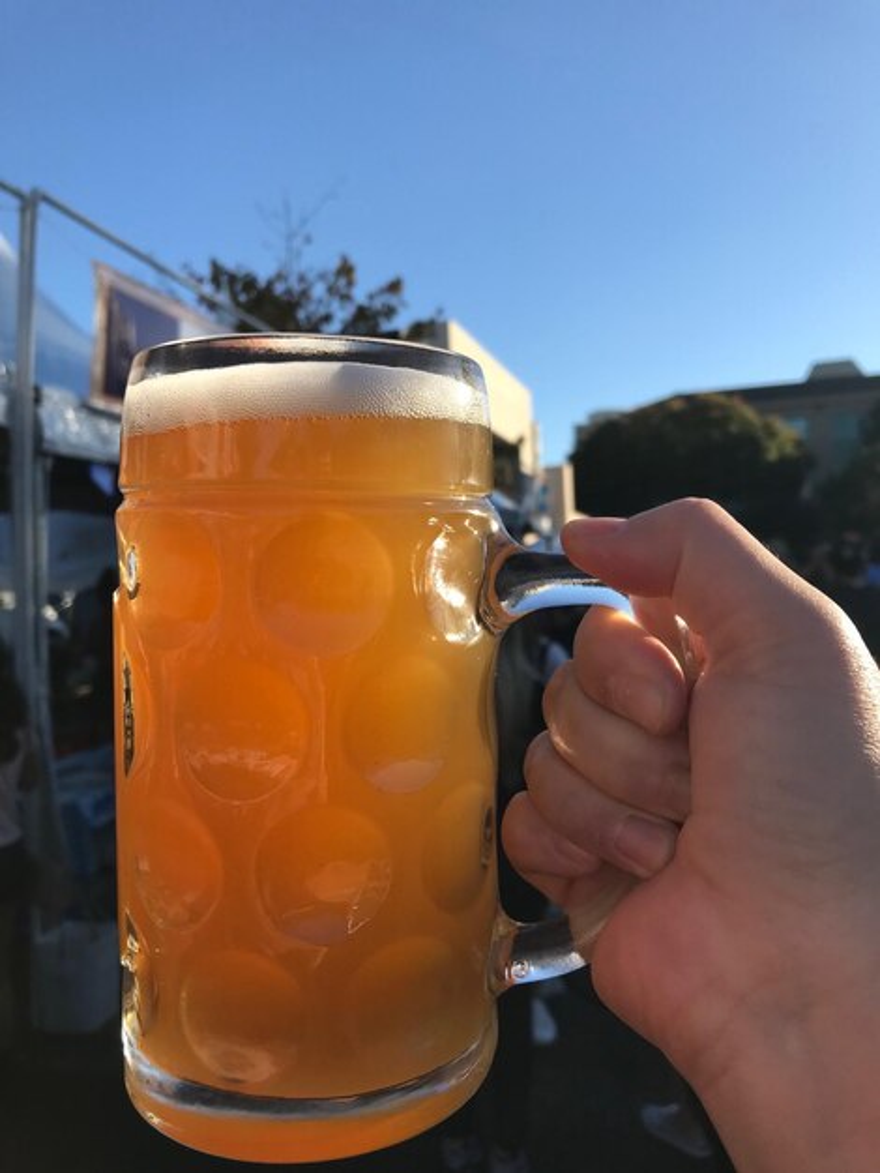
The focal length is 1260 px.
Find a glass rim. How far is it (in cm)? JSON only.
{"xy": [302, 353], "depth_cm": 31.0}
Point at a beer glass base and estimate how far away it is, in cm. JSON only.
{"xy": [300, 1117], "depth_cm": 30.6}
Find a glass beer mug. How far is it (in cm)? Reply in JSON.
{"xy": [317, 741], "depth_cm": 30.1}
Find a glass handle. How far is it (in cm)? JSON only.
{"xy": [586, 920], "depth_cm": 35.8}
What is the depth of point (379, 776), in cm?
30.7
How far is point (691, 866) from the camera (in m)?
0.34
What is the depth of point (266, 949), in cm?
30.5
